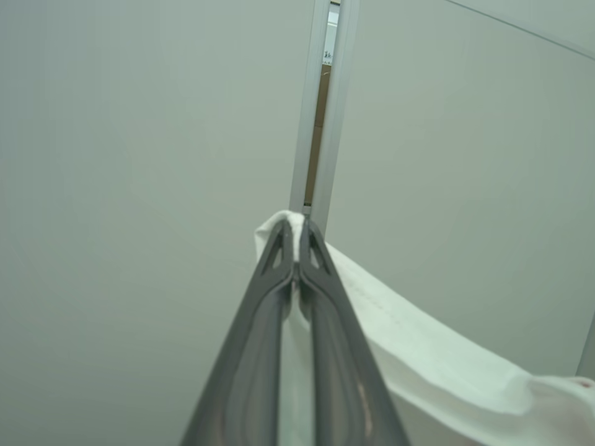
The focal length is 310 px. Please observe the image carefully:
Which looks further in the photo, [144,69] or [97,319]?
[97,319]

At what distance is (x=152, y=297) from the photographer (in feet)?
1.92

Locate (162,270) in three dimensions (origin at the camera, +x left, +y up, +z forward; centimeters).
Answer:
(26.3, -9.2, 58.1)

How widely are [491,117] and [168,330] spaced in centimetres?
86.7

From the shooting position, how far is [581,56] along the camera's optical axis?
0.77m

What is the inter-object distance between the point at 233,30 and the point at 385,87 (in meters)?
0.33

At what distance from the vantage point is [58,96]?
1.576 ft

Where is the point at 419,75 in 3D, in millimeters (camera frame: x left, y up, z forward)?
(-265, 320, 654)

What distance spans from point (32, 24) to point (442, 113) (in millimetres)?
800

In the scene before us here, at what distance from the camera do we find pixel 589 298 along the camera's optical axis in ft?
3.06

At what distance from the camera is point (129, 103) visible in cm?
51.3

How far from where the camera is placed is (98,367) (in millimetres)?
581

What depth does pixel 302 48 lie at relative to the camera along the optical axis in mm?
582

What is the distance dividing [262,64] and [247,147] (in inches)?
6.28

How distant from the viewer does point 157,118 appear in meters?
0.53

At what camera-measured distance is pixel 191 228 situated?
1.909 feet

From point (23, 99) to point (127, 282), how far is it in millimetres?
363

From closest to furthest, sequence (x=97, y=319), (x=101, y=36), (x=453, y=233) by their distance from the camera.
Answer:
(x=101, y=36) < (x=97, y=319) < (x=453, y=233)

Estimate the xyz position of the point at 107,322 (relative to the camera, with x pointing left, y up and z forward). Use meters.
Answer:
(0.367, -0.193, 0.571)

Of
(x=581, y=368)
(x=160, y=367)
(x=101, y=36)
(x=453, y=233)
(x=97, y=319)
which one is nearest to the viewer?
(x=101, y=36)

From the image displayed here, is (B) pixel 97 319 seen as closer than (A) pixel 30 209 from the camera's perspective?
No

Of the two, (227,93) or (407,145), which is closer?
(227,93)

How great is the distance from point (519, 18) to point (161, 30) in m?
0.81
